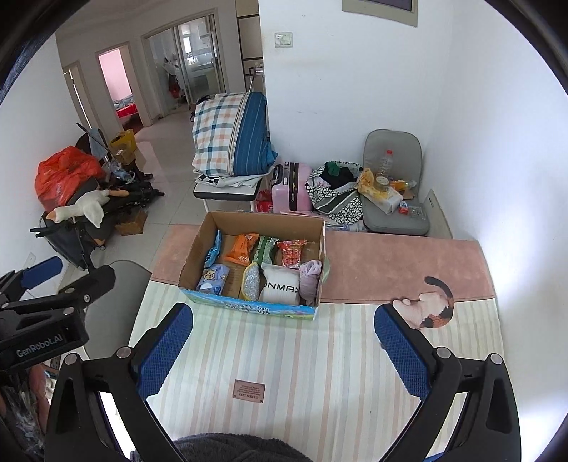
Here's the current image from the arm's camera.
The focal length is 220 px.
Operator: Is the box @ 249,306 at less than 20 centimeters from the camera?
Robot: No
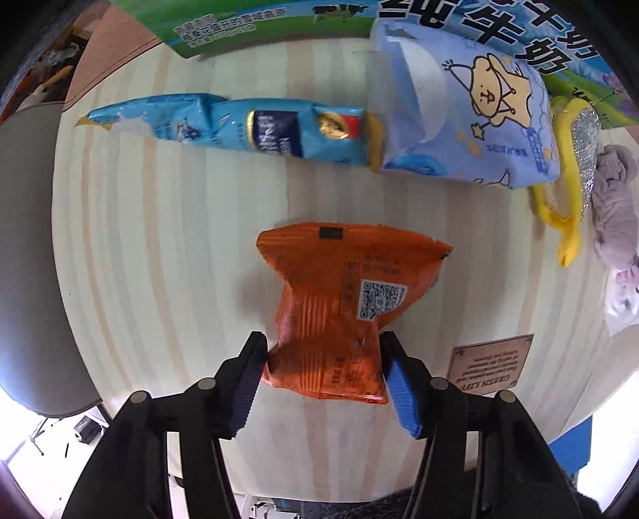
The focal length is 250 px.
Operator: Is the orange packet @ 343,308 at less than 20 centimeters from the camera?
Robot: Yes
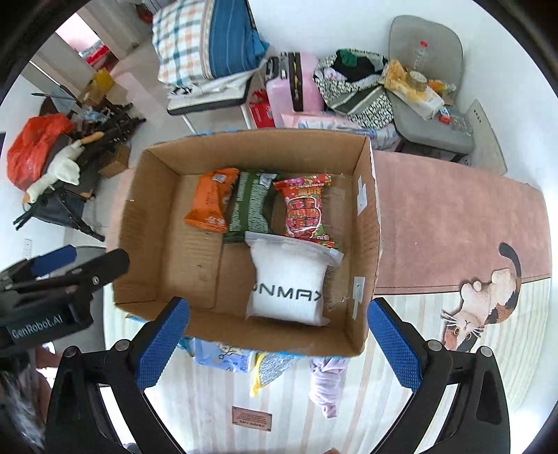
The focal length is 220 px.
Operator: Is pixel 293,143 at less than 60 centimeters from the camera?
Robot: Yes
